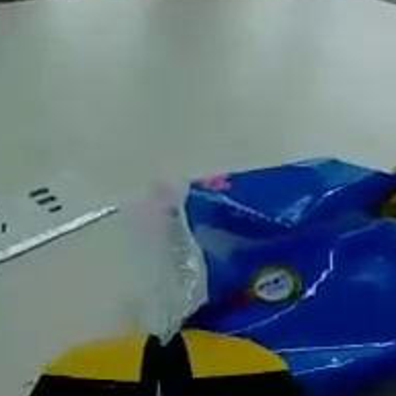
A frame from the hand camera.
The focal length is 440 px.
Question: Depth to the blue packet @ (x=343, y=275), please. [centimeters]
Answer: 14.2cm

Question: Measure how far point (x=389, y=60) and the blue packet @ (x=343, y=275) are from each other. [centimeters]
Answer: 65.1cm

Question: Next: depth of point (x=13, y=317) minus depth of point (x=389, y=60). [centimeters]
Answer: -47.8cm

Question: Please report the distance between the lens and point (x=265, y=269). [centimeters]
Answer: 14.4cm

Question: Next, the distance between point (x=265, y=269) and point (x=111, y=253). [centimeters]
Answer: 12.0cm

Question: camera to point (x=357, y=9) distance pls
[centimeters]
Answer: 113.4cm

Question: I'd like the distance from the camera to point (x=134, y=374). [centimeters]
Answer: 9.3cm

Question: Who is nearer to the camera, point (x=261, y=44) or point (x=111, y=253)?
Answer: point (x=111, y=253)

